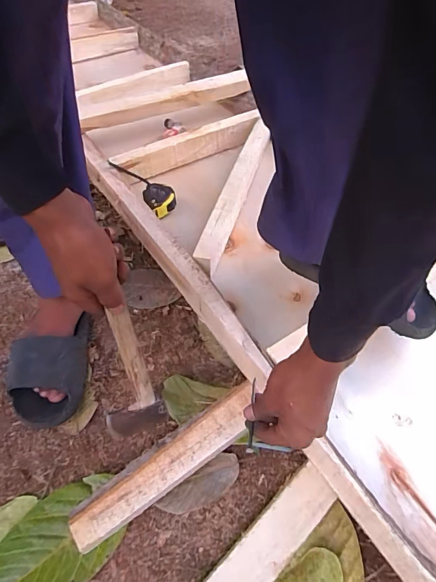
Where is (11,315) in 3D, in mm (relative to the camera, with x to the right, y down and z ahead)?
(-386, 45, 700)

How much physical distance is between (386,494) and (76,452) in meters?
0.433

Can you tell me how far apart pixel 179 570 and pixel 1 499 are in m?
0.260

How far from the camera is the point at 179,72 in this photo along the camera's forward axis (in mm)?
1152

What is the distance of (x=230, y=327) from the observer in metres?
0.562

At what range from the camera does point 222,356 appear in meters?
0.628

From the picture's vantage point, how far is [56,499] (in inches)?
19.91

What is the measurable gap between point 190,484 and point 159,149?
687mm

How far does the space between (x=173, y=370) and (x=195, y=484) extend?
7.26 inches

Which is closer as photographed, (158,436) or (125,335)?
(125,335)

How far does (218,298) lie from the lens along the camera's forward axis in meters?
0.597

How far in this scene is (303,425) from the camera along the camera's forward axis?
0.371m

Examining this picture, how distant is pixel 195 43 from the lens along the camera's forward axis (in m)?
1.564

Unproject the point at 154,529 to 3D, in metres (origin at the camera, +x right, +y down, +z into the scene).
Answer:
(-0.084, 0.318, 0.498)

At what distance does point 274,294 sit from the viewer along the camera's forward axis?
26.68 inches

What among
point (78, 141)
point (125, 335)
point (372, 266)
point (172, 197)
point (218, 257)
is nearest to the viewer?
point (372, 266)

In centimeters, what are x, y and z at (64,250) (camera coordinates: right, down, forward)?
(-13.7, -3.6, 33.4)

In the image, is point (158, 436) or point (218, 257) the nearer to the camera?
point (158, 436)

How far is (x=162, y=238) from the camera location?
0.677 meters

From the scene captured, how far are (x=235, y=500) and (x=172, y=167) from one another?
70.7cm

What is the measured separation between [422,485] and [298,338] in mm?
242

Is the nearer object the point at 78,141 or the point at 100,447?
the point at 78,141

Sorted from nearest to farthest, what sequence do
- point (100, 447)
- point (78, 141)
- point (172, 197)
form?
point (78, 141) < point (100, 447) < point (172, 197)
